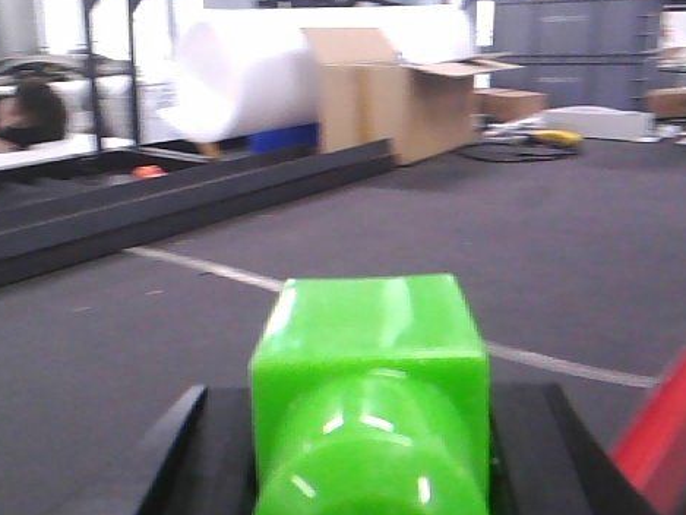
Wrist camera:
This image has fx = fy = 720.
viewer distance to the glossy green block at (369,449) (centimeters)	9
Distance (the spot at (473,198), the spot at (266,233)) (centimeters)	48
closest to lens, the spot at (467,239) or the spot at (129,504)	spot at (129,504)
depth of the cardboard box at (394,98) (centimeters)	184
